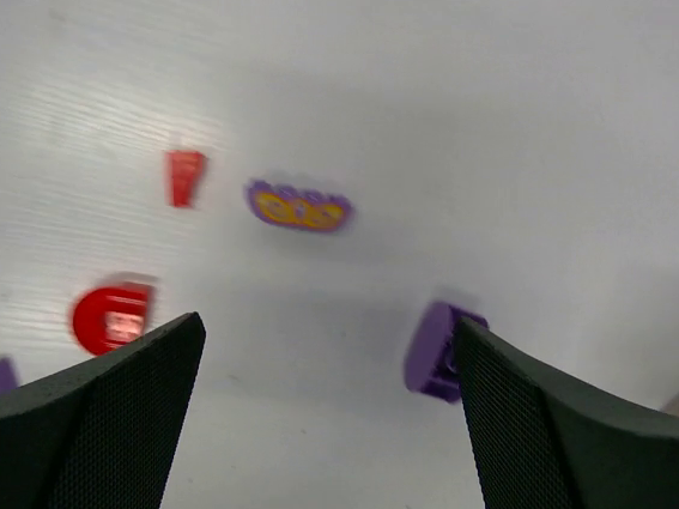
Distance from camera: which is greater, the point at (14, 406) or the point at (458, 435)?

the point at (458, 435)

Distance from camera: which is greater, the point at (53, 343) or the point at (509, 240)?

the point at (509, 240)

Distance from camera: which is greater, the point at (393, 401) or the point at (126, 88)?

the point at (393, 401)

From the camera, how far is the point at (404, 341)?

326 millimeters

